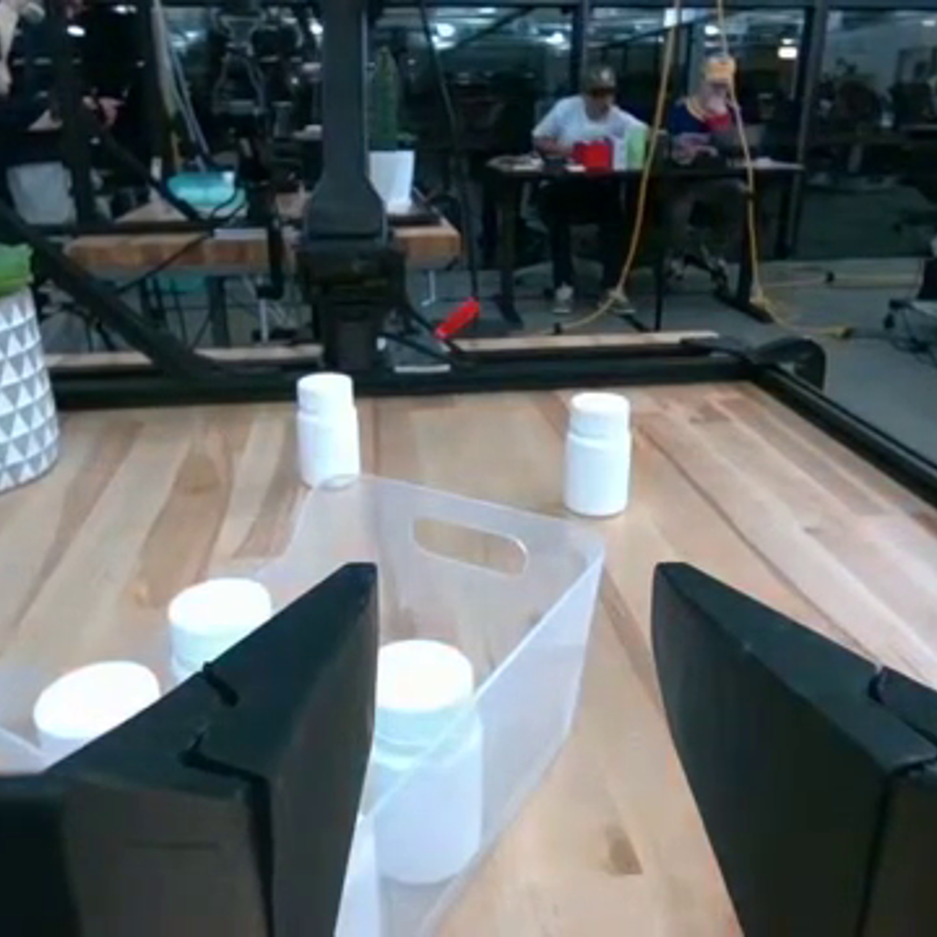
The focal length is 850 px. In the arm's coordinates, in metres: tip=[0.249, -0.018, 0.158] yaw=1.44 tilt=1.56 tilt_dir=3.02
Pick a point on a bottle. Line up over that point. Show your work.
Bottle: pixel (599, 415)
Going straight down, the gripper lands: below the image
Offset right in the image ≈ 0.070 m
Offset up in the image ≈ 0.391 m
Image right, in the arm's axes = (cos(yaw), sin(yaw)) = (cos(1.44), sin(1.44)) = (0.130, 0.991)
Image up, in the arm's axes = (-sin(yaw), cos(yaw)) = (-0.991, 0.130)
Move = offset right * image right + offset up * image up = 0.070 * (0.130, 0.991) + 0.391 * (-0.991, 0.130) = (-0.378, 0.120) m
Target = tip + move = (0.249, -0.018) + (-0.378, 0.120) = (-0.129, 0.102) m
Length of the move = sqrt((-0.378)^2 + 0.120^2) = 0.397 m
Lined up to begin with (within 0.02 m)? 0.397 >= 0.02, so no
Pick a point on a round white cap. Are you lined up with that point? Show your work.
Round white cap: pixel (217, 610)
Going straight down, the gripper lands: below the image
Offset right in the image ≈ -0.098 m
Offset up in the image ≈ 0.162 m
Image right, in the arm's axes = (cos(yaw), sin(yaw)) = (cos(1.44), sin(1.44)) = (0.130, 0.991)
Image up, in the arm's axes = (-sin(yaw), cos(yaw)) = (-0.991, 0.130)
Move = offset right * image right + offset up * image up = -0.098 * (0.130, 0.991) + 0.162 * (-0.991, 0.130) = (-0.173, -0.076) m
Target = tip + move = (0.249, -0.018) + (-0.173, -0.076) = (0.076, -0.094) m
Length of the move = sqrt((-0.173)^2 + (-0.076)^2) = 0.189 m
Lined up (within 0.02 m)? 0.189 >= 0.02, so no
